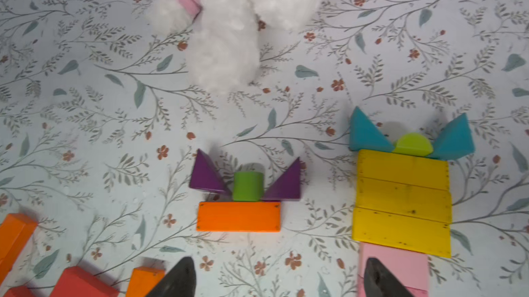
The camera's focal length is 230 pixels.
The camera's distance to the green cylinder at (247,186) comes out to 0.249 meters.
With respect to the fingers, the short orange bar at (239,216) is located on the left.
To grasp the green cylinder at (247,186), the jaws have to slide left.
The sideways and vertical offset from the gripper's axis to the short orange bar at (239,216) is 0.045 meters left and 0.086 meters down.
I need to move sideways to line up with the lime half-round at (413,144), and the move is 0.136 meters right.
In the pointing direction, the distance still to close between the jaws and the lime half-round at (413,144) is 0.147 meters.
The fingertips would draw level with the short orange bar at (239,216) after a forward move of 0.121 meters.
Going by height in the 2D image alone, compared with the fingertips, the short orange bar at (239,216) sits higher.
